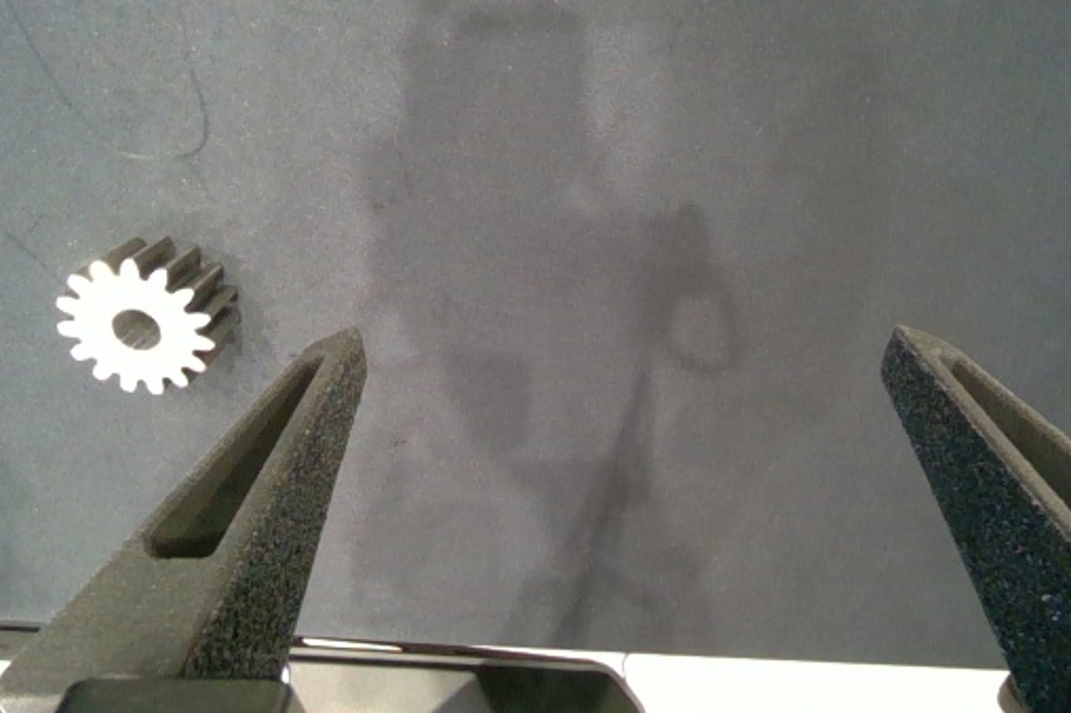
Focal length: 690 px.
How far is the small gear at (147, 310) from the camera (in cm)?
24.0
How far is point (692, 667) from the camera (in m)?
0.412
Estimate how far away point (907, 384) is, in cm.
11.8
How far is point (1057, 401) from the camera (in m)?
0.324
